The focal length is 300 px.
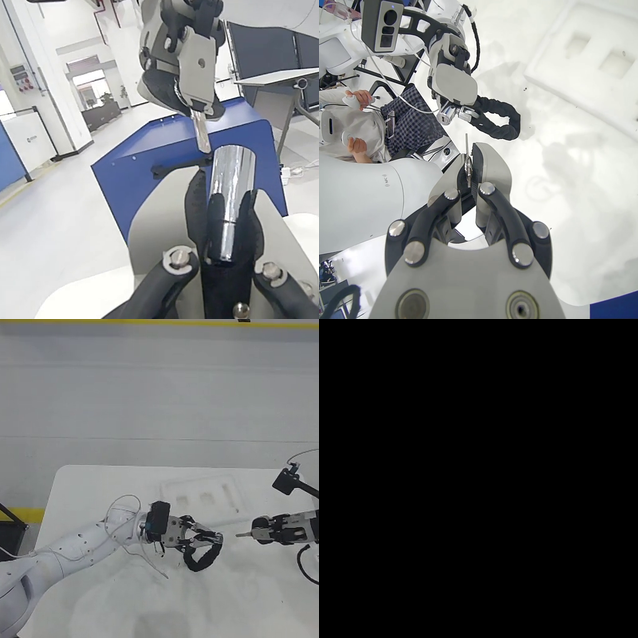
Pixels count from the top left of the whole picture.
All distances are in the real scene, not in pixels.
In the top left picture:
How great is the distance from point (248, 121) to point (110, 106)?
23.957 feet

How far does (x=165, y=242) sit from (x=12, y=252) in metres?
2.949

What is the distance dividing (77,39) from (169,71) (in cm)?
798.1

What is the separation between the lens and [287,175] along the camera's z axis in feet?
7.613

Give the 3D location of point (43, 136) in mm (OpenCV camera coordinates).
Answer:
(-2217, -423, 6432)

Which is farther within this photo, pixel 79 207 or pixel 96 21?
pixel 96 21

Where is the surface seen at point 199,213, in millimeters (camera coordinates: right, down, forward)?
(15, 21, 115)

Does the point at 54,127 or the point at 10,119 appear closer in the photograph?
the point at 10,119

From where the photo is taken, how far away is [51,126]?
6.375 metres

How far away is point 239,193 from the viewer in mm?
117

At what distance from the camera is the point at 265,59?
3.860 meters

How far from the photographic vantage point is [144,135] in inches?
37.09

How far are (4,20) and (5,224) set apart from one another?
354.5 centimetres

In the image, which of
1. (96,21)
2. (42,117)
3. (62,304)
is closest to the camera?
(62,304)

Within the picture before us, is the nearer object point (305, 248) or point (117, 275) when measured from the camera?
point (305, 248)

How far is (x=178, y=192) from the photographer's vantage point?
0.113m

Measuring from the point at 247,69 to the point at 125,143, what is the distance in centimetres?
350.3

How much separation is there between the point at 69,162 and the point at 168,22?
614.6cm

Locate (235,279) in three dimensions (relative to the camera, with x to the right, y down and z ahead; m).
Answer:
(0.027, 0.043, 0.101)

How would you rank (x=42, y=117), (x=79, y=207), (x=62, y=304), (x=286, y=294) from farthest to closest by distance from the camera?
1. (x=42, y=117)
2. (x=79, y=207)
3. (x=62, y=304)
4. (x=286, y=294)

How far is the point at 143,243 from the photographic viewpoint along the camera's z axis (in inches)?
4.01

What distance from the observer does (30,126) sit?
20.064ft

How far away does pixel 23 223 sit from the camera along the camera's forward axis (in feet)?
11.085
